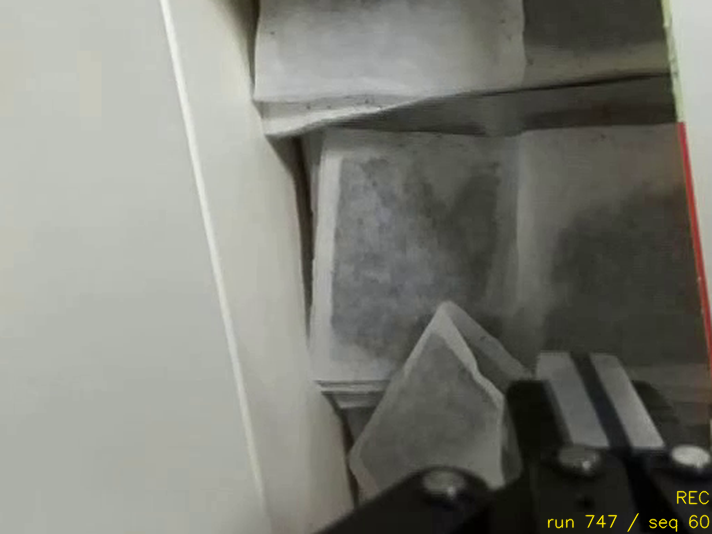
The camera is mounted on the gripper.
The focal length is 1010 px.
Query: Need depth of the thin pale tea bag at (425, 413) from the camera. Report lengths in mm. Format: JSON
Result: {"value_mm": 283}
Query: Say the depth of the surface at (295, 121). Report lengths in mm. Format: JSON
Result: {"value_mm": 294}
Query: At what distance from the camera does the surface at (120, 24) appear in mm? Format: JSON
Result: {"value_mm": 248}
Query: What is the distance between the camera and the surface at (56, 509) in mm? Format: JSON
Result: {"value_mm": 269}
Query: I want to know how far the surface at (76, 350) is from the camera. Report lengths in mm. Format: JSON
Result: {"value_mm": 261}
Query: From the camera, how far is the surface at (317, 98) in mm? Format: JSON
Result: {"value_mm": 288}
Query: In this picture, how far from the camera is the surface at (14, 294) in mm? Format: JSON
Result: {"value_mm": 262}
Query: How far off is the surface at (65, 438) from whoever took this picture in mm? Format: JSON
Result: {"value_mm": 265}
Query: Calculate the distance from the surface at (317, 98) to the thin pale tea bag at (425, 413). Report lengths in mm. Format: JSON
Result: {"value_mm": 95}
